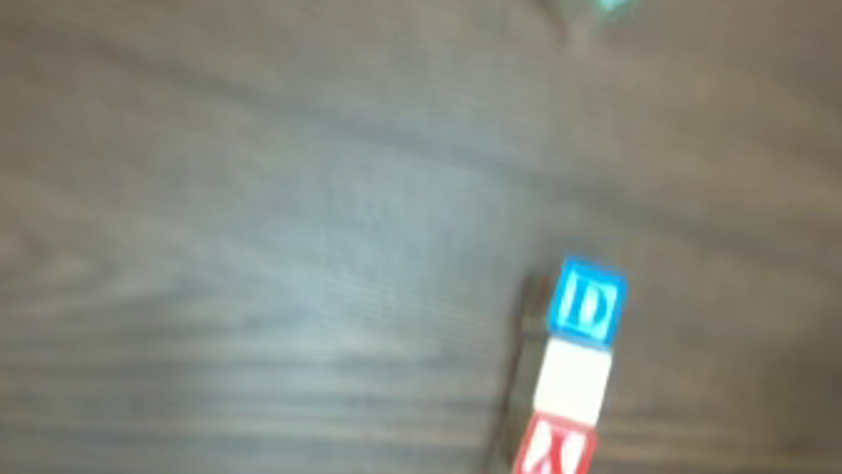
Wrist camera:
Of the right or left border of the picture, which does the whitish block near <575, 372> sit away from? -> left
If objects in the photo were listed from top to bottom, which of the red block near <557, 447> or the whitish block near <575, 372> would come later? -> the red block
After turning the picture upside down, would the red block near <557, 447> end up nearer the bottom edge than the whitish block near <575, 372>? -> no
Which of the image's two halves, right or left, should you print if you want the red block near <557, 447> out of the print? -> left
